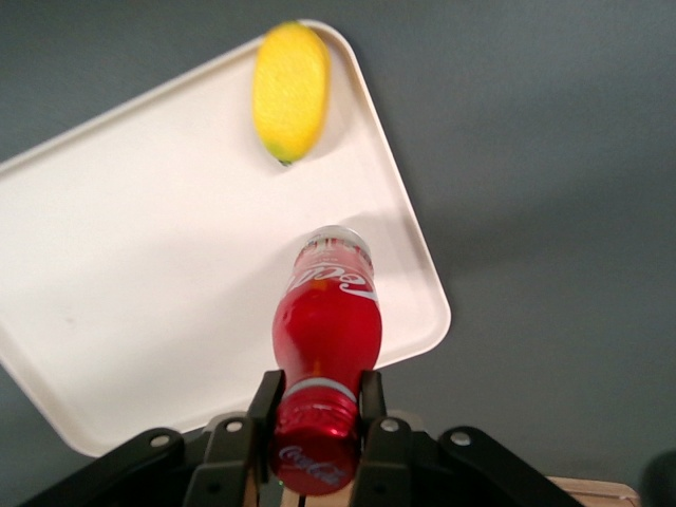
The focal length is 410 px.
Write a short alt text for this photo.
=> A black gripper holds a red Coca-Cola bottle over a pale tray with a yellow lemon on it.
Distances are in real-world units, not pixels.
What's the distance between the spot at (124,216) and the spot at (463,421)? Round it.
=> 33 centimeters.
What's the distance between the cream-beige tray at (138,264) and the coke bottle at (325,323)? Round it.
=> 21 centimeters.
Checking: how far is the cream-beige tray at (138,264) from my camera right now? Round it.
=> 32 centimeters.
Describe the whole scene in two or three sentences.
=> A pale, cream-coloured tray with rounded corners sits at an angle on a dark grey surface. A yellow lemon lies near the tray's top corner, and a red Coca-Cola bottle is held between the black fingers of a gripper at the bottom of the view. Part of a light brown, wooden-looking object shows at the bottom edge.
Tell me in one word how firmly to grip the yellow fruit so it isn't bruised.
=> Gently
